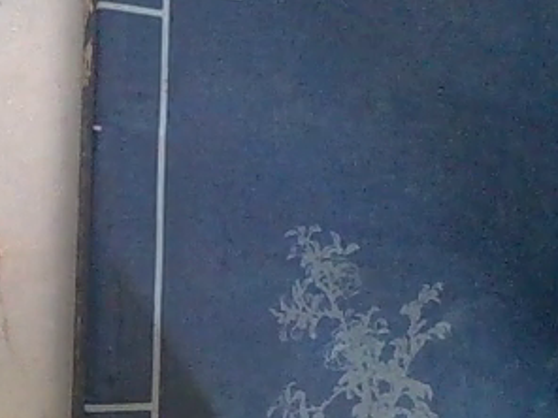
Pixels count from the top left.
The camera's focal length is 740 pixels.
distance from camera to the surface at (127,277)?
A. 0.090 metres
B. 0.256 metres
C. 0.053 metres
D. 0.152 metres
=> A
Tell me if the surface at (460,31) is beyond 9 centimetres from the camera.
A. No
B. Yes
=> B
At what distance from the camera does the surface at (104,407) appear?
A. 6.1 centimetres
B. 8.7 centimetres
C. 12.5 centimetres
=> B
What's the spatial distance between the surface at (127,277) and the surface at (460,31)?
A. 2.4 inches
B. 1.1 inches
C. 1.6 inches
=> A
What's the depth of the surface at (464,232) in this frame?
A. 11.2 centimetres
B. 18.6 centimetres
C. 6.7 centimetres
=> A
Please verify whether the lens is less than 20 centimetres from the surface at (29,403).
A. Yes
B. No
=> A
